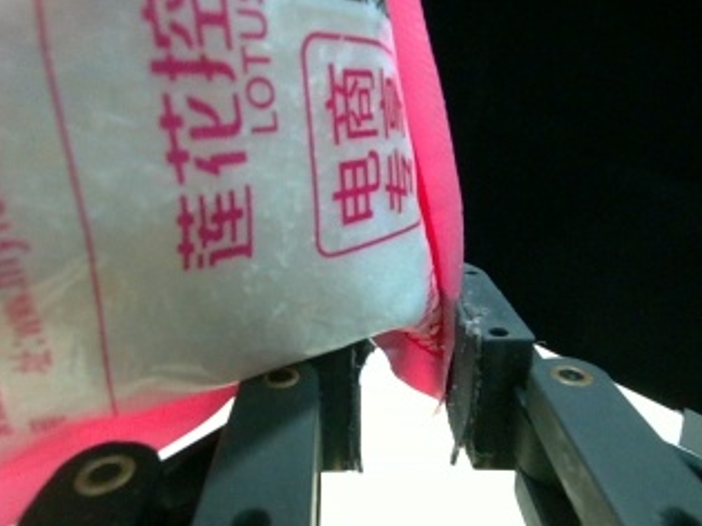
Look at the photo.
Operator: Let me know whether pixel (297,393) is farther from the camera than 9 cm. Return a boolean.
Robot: False
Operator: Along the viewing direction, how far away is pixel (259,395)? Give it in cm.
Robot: About 6.9 cm.
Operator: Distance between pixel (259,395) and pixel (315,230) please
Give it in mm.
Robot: About 25 mm.
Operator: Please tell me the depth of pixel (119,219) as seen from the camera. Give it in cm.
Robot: About 5.9 cm.
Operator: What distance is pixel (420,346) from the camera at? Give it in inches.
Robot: About 3.4 in.
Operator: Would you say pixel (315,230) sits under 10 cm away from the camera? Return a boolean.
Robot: True
